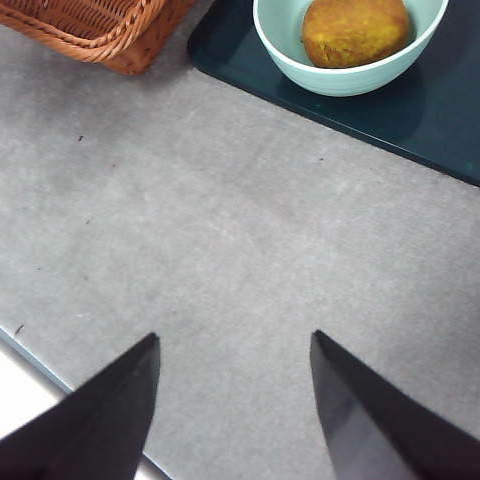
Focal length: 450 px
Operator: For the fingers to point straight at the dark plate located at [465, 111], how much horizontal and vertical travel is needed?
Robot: right by 154 millimetres, then up by 42 millimetres
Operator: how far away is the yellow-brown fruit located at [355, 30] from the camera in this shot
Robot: 289 millimetres
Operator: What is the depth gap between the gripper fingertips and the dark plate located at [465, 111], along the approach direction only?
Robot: 207 millimetres
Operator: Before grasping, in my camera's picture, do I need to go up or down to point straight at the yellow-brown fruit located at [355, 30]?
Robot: up
